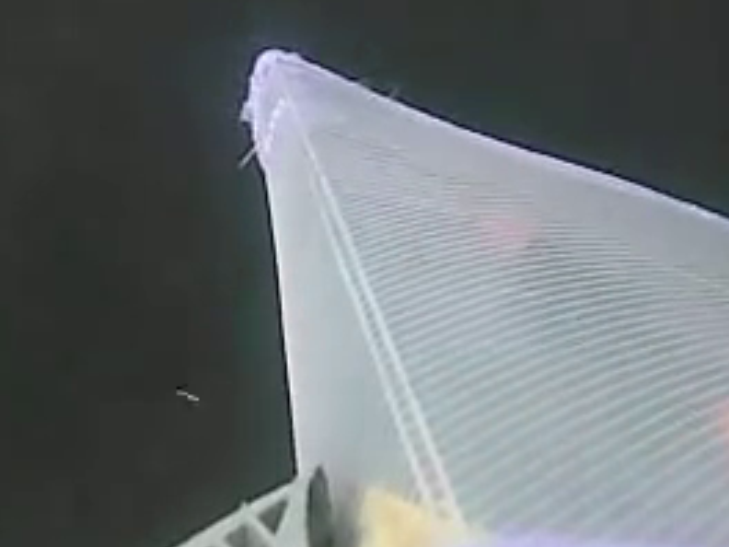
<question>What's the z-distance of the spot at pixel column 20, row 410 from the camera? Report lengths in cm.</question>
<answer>28.9 cm</answer>
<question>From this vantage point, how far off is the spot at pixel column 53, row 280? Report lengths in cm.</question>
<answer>29.3 cm</answer>
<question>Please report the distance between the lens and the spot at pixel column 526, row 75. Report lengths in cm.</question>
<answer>30.7 cm</answer>
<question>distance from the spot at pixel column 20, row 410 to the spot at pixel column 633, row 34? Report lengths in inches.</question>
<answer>6.8 in</answer>
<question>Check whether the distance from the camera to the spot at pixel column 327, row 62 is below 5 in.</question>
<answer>No</answer>
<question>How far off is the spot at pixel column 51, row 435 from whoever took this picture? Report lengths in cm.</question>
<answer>28.9 cm</answer>
